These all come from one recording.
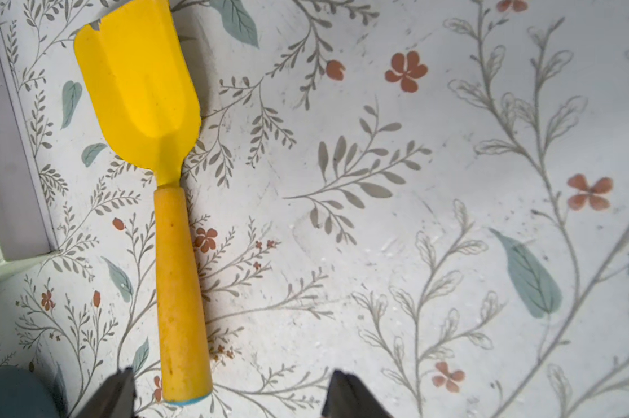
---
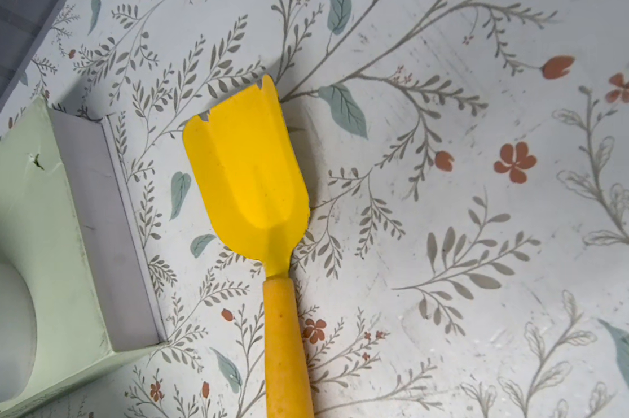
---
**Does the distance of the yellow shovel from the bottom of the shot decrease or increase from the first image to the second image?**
Decrease.

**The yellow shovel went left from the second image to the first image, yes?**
Yes.

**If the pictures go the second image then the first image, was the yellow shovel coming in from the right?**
Yes.

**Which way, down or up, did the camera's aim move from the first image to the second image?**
Up.

